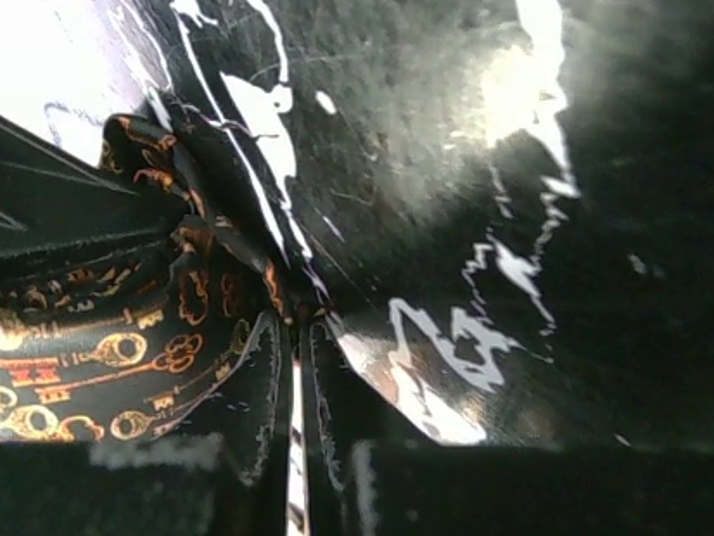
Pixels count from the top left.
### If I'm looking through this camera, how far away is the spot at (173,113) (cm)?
13.1 cm

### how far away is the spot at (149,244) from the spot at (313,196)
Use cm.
6.0 cm

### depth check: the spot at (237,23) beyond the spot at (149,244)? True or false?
false

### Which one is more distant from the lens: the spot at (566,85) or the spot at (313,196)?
the spot at (313,196)

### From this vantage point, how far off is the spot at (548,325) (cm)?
7.3 cm

